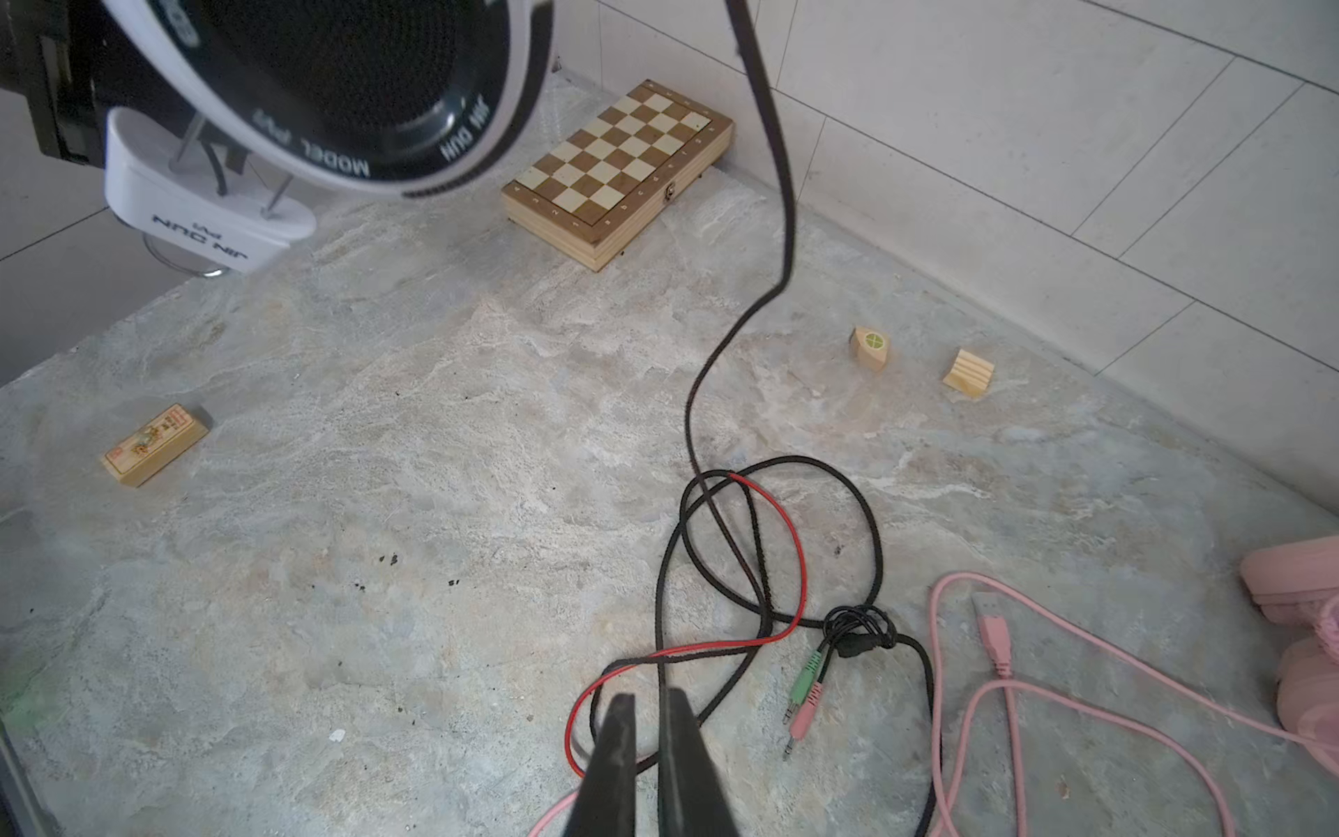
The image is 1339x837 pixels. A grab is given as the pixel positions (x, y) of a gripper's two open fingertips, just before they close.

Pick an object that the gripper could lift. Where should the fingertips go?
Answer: [[935, 363], [992, 392]]

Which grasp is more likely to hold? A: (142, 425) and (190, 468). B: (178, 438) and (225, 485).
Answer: A

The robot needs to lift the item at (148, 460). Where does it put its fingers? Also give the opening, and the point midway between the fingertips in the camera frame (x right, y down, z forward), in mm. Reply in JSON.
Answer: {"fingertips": [[128, 428], [197, 470]], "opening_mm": 76, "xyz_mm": [-375, -2, 365]}

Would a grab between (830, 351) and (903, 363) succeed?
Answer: Yes

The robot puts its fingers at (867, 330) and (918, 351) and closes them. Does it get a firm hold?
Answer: No

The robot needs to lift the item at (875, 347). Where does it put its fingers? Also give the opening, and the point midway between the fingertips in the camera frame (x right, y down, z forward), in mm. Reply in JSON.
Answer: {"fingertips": [[835, 335], [894, 369]], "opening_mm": 57, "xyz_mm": [196, -81, 420]}

